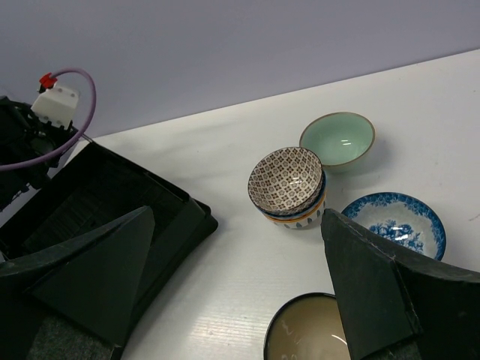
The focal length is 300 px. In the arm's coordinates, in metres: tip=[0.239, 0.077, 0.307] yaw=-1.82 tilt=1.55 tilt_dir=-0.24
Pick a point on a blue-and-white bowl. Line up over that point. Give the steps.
Blue-and-white bowl: pixel (397, 217)
Going straight down, the gripper lands at: (335, 335)
Error right in the picture ≈ 0.108 m
Error up in the picture ≈ 0.121 m
Picture right, in the arm's axes = (cos(yaw), sin(yaw)) = (cos(-1.82), sin(-1.82)) = (-0.247, -0.969)
Picture up, in the arm's axes = (-sin(yaw), cos(yaw)) = (0.969, -0.247)
Move = error right × picture right + error up × picture up = 0.108 × (-0.247, -0.969) + 0.121 × (0.969, -0.247) = (0.091, -0.135) m
Target = tip + move = (0.239, 0.077) + (0.091, -0.135) = (0.330, -0.058) m
Distance to move = √(0.091² + (-0.135)²) = 0.163 m
Already lined up (within 0.02 m)? 0.163 ≥ 0.02, so no
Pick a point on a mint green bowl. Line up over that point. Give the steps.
Mint green bowl: pixel (340, 138)
Going straight down, the gripper lands at: (335, 335)
Error right in the picture ≈ 0.067 m
Error up in the picture ≈ 0.300 m
Picture right, in the arm's axes = (cos(yaw), sin(yaw)) = (cos(-1.82), sin(-1.82)) = (-0.247, -0.969)
Picture up, in the arm's axes = (-sin(yaw), cos(yaw)) = (0.969, -0.247)
Move = error right × picture right + error up × picture up = 0.067 × (-0.247, -0.969) + 0.300 × (0.969, -0.247) = (0.274, -0.139) m
Target = tip + move = (0.239, 0.077) + (0.274, -0.139) = (0.513, -0.062) m
Distance to move = √(0.274² + (-0.139)²) = 0.307 m
Already lined up (within 0.02 m)? 0.307 ≥ 0.02, so no
